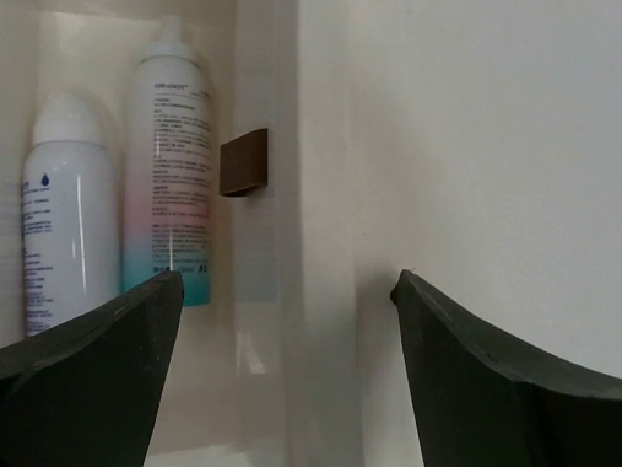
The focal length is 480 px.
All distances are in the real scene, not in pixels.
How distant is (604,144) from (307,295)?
0.14 m

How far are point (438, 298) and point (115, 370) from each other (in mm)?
75

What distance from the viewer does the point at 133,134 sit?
10.00 inches

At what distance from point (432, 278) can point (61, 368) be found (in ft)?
0.36

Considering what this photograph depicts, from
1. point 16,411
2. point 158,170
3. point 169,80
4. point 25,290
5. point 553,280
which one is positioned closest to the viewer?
point 16,411

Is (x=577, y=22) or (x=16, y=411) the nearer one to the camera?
(x=16, y=411)

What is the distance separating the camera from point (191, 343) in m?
0.27

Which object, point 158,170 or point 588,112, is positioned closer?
point 588,112

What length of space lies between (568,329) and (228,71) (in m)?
0.23

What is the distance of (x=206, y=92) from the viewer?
280 mm

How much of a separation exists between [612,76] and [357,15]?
110mm

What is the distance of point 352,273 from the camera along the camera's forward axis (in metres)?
0.13

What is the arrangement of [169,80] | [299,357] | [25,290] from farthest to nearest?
[169,80] > [25,290] > [299,357]

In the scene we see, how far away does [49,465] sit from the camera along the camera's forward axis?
0.245 ft

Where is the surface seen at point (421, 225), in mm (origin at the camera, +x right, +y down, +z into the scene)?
(35, -3, 153)

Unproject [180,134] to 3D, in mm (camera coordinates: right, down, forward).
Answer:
(-70, -53, 256)

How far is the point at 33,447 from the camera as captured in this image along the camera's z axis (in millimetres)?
70

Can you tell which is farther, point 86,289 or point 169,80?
point 169,80

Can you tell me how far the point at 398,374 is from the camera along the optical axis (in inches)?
5.79

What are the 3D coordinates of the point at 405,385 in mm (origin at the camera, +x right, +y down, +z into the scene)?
(29, 46, 148)

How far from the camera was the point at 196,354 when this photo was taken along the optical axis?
0.900ft

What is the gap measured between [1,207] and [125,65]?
0.12 m

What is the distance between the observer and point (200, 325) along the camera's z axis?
275 mm
